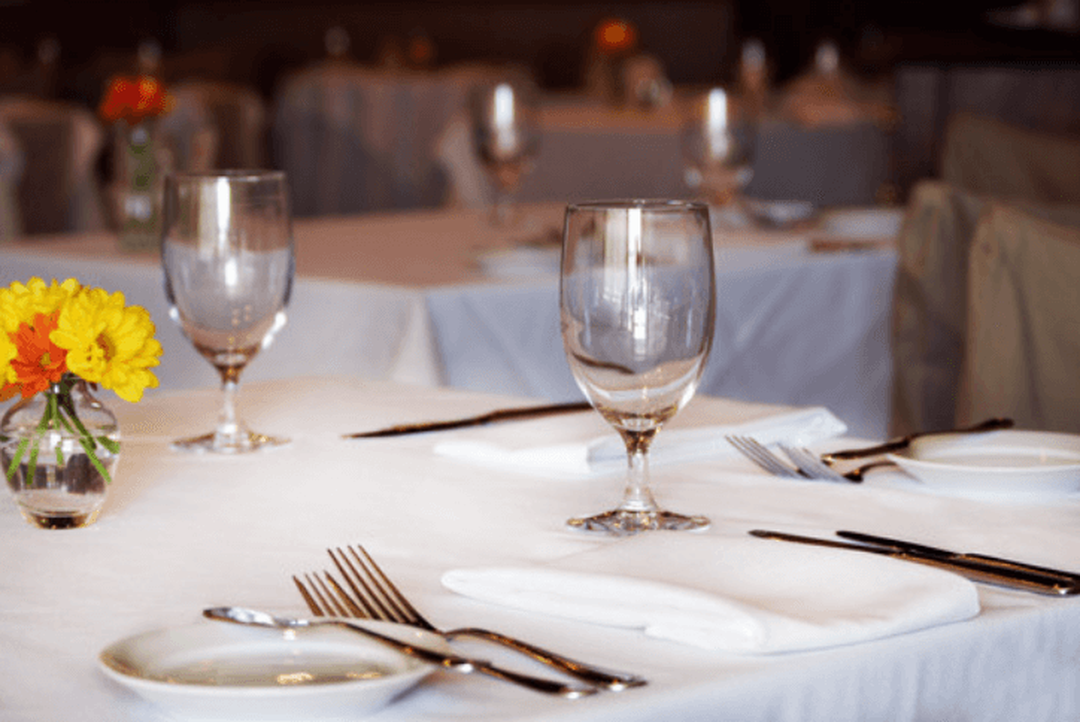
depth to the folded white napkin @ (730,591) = 1.27 meters
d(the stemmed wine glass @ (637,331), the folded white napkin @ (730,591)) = 0.17 meters
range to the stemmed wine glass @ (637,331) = 1.37 meters
